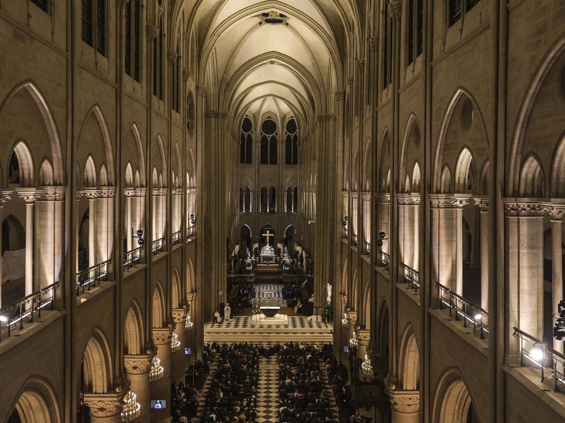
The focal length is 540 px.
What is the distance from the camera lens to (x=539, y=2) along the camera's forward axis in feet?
26.3

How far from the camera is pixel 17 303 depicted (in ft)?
33.2

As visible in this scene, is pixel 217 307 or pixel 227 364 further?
pixel 217 307

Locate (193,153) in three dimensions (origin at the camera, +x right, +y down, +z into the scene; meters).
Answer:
(-5.19, -3.36, 31.43)

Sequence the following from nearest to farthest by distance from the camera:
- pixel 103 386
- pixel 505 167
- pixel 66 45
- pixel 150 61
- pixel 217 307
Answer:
1. pixel 505 167
2. pixel 66 45
3. pixel 103 386
4. pixel 150 61
5. pixel 217 307

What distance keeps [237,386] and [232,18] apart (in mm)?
21065

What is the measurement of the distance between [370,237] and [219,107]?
22.9 metres

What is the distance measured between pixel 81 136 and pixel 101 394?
7.20m

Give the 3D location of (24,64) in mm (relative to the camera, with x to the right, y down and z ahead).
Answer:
(-4848, -2766, 10081)

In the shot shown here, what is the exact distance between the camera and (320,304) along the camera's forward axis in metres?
40.0

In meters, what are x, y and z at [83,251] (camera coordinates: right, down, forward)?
(-8.37, 1.68, 22.70)

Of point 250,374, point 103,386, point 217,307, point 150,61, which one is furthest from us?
point 217,307

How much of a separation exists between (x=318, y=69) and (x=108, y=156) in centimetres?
2602

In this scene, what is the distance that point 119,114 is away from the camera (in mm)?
15986

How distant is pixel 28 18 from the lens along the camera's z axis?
10.2 meters

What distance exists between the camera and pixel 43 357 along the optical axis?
11101 millimetres

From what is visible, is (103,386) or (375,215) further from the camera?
(375,215)

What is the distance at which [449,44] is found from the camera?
1213 cm

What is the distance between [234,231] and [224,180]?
824 inches

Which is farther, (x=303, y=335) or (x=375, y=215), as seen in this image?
(x=303, y=335)

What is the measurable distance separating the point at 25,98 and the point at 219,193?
29880 millimetres

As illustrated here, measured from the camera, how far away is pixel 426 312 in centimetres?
1354

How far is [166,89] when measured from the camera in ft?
75.1
